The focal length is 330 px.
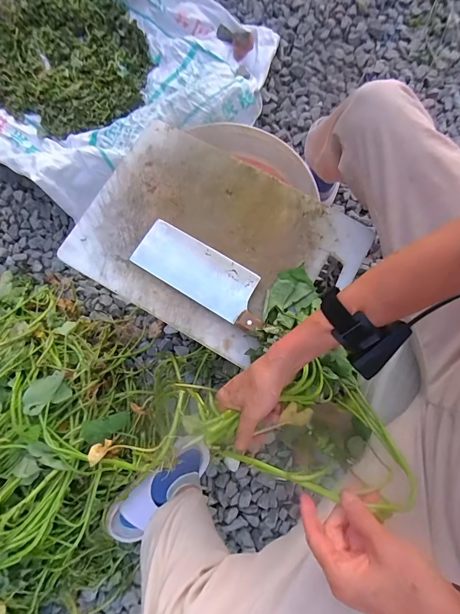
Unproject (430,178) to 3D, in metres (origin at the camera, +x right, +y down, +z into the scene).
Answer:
(0.236, -0.150, 0.391)

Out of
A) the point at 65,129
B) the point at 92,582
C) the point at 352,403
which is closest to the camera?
the point at 352,403

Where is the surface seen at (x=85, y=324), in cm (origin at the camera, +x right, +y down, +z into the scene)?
(-33.4, 4.0, 77.0)

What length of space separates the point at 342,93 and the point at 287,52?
0.665ft

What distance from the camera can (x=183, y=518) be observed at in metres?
0.492

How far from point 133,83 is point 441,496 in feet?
3.626

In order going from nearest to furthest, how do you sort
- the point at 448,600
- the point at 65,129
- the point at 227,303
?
the point at 448,600 < the point at 227,303 < the point at 65,129

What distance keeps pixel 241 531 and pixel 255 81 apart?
1.110 m

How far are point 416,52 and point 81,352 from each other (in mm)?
1191

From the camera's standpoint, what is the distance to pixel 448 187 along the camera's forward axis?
385 millimetres

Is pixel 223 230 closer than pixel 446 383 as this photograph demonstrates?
No

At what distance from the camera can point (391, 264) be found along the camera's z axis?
0.984 feet

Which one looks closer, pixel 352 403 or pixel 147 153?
pixel 352 403

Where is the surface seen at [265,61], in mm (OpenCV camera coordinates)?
(98, -673, 915)

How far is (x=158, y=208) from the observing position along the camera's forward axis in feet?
1.671

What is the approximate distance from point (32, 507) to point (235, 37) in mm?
1174

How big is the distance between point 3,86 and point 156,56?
16.86 inches

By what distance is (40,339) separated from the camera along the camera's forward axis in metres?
0.660

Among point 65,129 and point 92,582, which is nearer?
point 92,582

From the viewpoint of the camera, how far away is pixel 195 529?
18.69 inches

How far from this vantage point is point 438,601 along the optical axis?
0.740 ft

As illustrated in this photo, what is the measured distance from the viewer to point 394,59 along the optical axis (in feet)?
3.090

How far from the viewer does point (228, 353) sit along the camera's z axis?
46.9 cm
